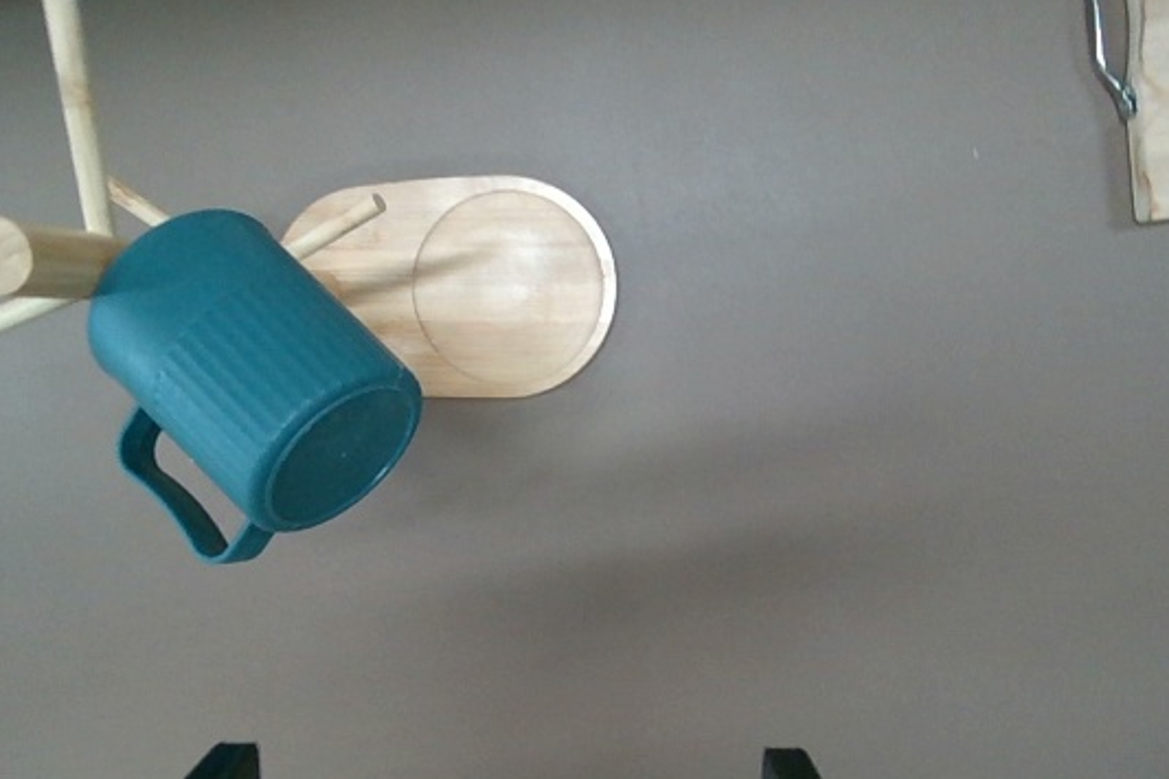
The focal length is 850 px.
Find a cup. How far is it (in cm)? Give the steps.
Position in the image: (242, 360)
Endpoints: (111, 270), (348, 507)
Apparent size = √((348 - 111)² + (507 - 270)²) = 335 px
Actual size ≈ 11.7 cm
Depth = focal length · actual size / apparent size = 850 · 11.7 / 335 = 29.7 cm
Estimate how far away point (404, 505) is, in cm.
55.7
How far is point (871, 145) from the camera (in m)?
0.504
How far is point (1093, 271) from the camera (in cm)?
50.5
